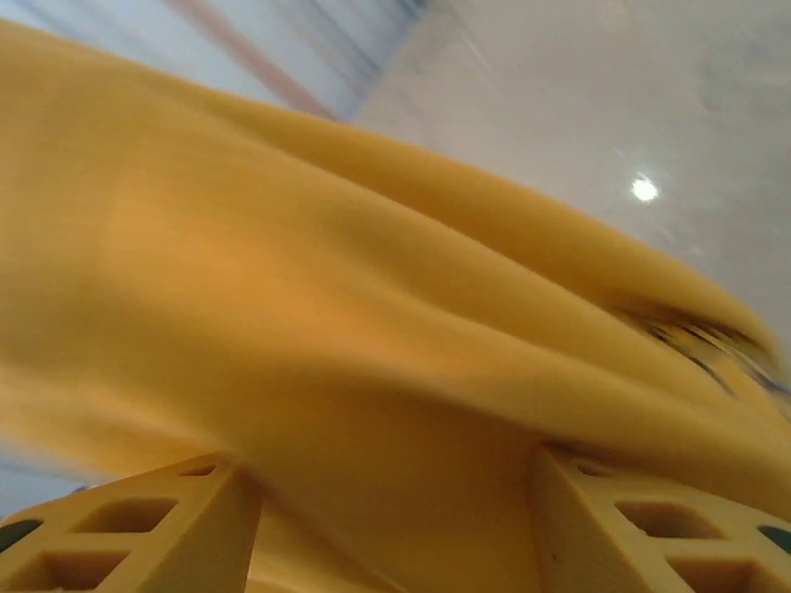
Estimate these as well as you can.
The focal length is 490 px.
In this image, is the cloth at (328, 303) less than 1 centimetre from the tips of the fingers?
No.
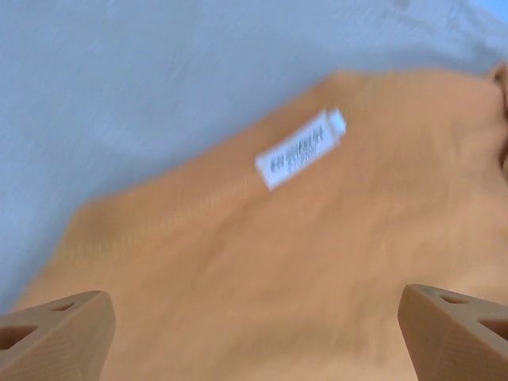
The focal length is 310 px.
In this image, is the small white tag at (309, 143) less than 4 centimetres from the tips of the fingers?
No.
